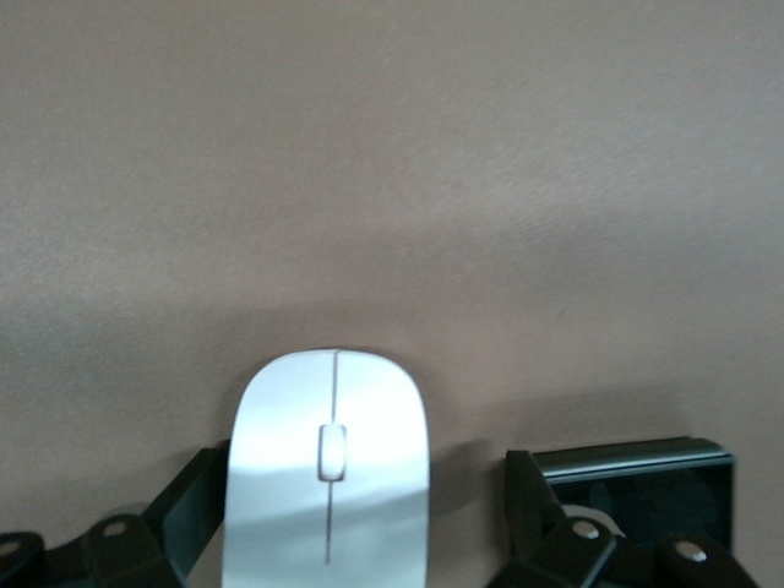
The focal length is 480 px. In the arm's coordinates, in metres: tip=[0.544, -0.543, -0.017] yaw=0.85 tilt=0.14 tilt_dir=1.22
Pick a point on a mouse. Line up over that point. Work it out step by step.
Mouse: at (327, 483)
Going straight down, the gripper lands at: (366, 478)
Offset right in the picture ~ -0.013 m
Offset up in the picture ~ 0.014 m
Picture right, in the arm's axes = (cos(yaw), sin(yaw)) = (cos(0.85), sin(0.85)) = (0.660, 0.751)
Picture up, in the arm's axes = (-sin(yaw), cos(yaw)) = (-0.751, 0.660)
Move = offset right * picture right + offset up * picture up = -0.013 * (0.660, 0.751) + 0.014 * (-0.751, 0.660) = (-0.019, -0.001) m
New position = tip + move = (0.544, -0.543) + (-0.019, -0.001) = (0.525, -0.544) m
Length of the move = sqrt((-0.019)**2 + (-0.001)**2) = 0.019 m
Already lined up (within 0.02 m)? 0.019 < 0.02, so yes
